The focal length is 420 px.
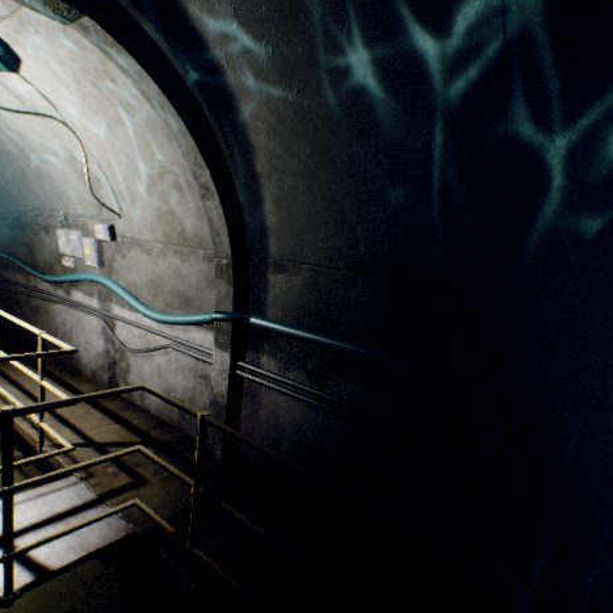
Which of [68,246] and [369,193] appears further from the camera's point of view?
[68,246]

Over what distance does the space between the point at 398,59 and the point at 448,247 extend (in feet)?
3.86

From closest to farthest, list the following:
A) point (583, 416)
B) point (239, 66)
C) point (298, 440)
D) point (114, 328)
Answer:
point (583, 416) → point (239, 66) → point (298, 440) → point (114, 328)

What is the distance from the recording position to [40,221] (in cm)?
681

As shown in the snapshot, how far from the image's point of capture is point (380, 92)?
8.44ft

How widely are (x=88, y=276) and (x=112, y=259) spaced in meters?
0.53

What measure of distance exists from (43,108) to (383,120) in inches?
158

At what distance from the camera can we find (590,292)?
2.55 meters

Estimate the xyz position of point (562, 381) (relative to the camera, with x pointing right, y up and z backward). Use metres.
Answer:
(1.55, -0.47, -2.63)

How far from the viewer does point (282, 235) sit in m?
3.78

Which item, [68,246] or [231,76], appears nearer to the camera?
[231,76]

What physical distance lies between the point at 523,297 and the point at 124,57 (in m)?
3.11

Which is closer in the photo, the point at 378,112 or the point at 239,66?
the point at 378,112

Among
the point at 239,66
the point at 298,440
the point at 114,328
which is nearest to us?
the point at 239,66

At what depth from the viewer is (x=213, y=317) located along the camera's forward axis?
13.5 feet

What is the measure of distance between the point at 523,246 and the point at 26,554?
395 centimetres

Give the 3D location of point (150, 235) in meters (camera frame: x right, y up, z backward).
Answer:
(-1.92, 0.85, -5.06)

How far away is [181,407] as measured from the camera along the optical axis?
276 centimetres

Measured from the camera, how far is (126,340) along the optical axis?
572cm

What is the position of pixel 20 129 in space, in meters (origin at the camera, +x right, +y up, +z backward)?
(-3.70, 2.26, -5.34)

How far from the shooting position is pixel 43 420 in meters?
4.20

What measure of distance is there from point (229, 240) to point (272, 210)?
1.68 ft

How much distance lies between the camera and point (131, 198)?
16.3 feet
